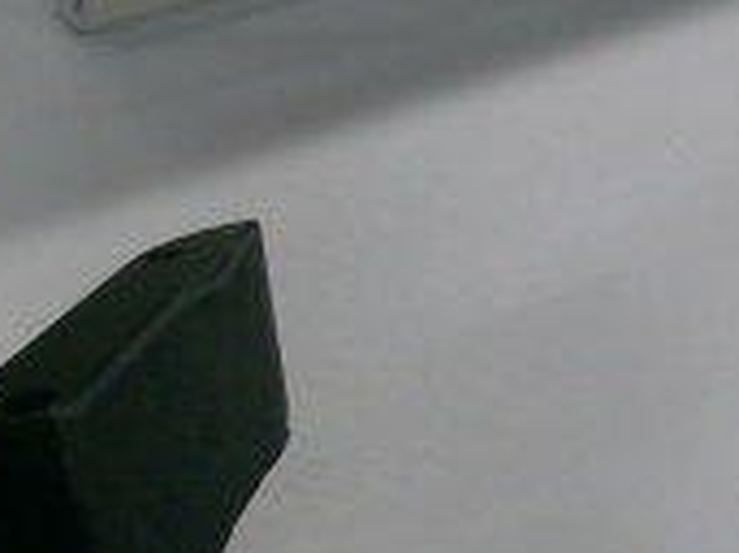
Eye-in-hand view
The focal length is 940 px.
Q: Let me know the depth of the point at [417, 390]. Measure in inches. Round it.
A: 8 in
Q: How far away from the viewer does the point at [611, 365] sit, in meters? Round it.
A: 0.20 m
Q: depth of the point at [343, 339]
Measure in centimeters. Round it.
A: 20 cm
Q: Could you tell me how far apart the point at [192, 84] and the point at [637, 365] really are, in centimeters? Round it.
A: 12 cm
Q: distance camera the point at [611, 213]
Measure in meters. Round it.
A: 0.21 m
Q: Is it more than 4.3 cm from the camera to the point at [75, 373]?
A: yes
